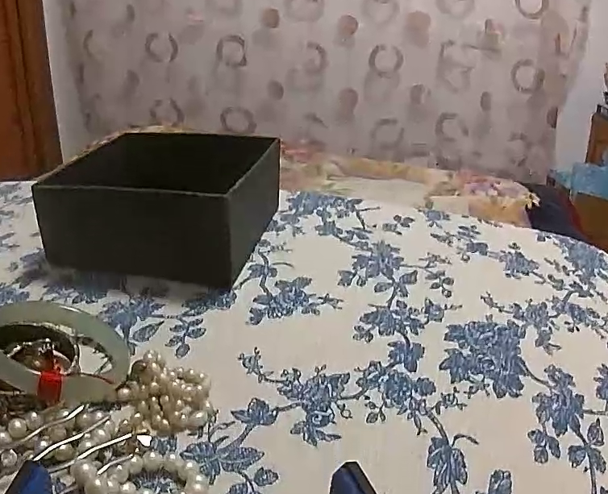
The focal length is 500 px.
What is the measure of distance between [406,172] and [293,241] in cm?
113.4

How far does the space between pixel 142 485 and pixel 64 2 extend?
244.5 cm

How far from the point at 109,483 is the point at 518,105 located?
2202mm

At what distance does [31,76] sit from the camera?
124.8cm

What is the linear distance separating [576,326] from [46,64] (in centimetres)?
231.1

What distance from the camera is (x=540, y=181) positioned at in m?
2.068

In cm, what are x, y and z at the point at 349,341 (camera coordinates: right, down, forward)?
(2.3, 4.6, 24.5)

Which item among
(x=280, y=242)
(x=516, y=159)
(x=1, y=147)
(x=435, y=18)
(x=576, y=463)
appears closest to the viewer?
(x=576, y=463)

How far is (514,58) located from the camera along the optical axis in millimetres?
1889

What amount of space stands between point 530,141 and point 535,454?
212.5 centimetres

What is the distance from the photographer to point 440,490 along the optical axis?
0.167 m

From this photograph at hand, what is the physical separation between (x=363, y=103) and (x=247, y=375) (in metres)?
2.018

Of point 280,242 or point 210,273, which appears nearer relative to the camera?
point 210,273

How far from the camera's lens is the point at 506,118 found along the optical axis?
78.81 inches

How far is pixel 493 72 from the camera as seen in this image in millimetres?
1936

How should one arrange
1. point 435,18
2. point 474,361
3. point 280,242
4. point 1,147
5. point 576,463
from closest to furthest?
point 576,463 → point 474,361 → point 280,242 → point 1,147 → point 435,18

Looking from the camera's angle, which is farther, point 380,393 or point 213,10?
point 213,10

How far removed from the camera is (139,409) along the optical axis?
18.6cm

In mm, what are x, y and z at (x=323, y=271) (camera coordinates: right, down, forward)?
(12, 15, 306)

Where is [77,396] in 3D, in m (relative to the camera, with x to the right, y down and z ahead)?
(-0.090, 0.059, 0.177)

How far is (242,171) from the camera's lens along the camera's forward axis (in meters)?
0.372

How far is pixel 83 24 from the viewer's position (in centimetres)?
202.6

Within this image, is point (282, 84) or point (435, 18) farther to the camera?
point (282, 84)
